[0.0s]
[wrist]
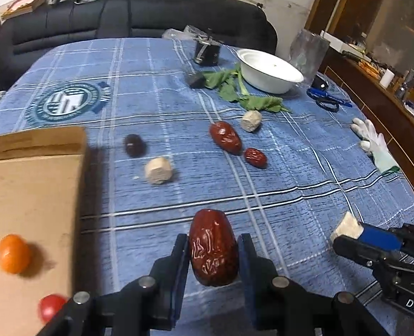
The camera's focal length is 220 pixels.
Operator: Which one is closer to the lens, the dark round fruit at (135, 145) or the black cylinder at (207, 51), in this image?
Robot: the dark round fruit
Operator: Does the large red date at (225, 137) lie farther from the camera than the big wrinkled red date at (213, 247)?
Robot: yes
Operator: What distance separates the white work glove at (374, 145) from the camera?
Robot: 34.5 centimetres
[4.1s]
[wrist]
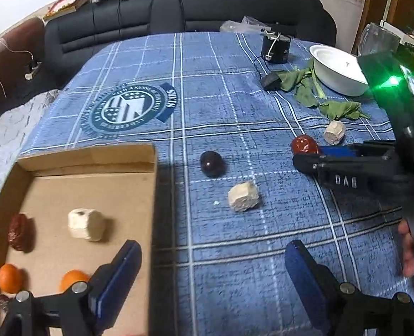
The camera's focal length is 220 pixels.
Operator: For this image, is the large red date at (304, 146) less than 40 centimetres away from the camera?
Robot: yes
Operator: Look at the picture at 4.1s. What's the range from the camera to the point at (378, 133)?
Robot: 27.2 centimetres
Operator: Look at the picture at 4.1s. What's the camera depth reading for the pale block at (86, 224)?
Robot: 15.8 centimetres
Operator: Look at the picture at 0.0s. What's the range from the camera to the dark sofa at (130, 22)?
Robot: 94.5 centimetres
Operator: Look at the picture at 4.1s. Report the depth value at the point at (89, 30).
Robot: 95.8 centimetres
